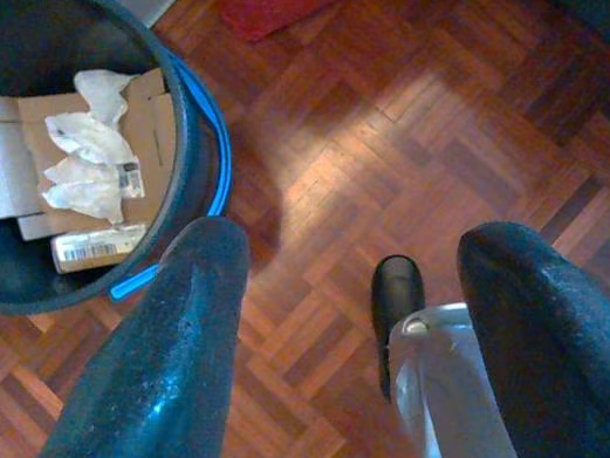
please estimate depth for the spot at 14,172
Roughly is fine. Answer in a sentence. The distance from the camera to the spot at 14,172 is 519 mm.
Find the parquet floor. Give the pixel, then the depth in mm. 412,111, 637 mm
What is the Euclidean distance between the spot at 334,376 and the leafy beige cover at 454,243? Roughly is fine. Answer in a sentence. The camera can't see the leafy beige cover from here.
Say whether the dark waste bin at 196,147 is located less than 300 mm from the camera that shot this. nope
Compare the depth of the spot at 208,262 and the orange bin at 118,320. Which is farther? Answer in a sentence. I can't find the orange bin in this picture.
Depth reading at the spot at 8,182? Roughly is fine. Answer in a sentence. The depth of the spot at 8,182 is 514 mm.
